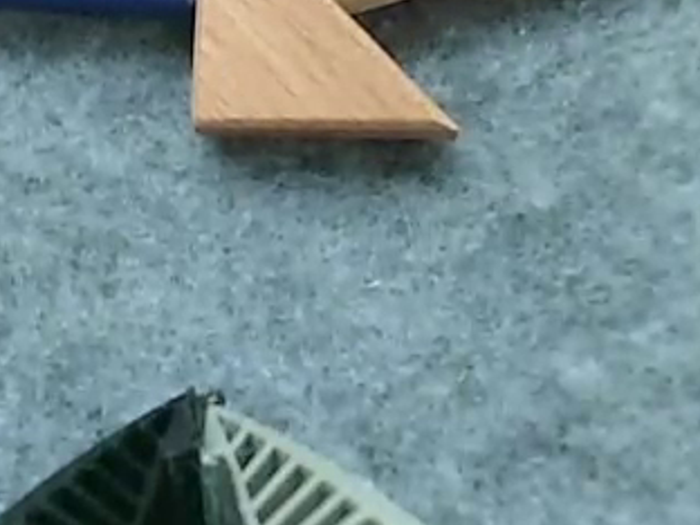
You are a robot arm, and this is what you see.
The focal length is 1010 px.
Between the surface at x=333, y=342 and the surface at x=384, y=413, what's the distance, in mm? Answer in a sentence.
The vector from the surface at x=333, y=342 to the surface at x=384, y=413 has a length of 12 mm.

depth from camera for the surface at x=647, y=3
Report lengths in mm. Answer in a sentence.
From where the picture was taken, the surface at x=647, y=3 is about 138 mm away.

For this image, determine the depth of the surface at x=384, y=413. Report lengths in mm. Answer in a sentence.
The estimated depth of the surface at x=384, y=413 from the camera is 133 mm.

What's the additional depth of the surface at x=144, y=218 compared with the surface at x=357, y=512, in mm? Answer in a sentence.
The camera's distance to the surface at x=144, y=218 is greater than its distance to the surface at x=357, y=512 by 35 mm.

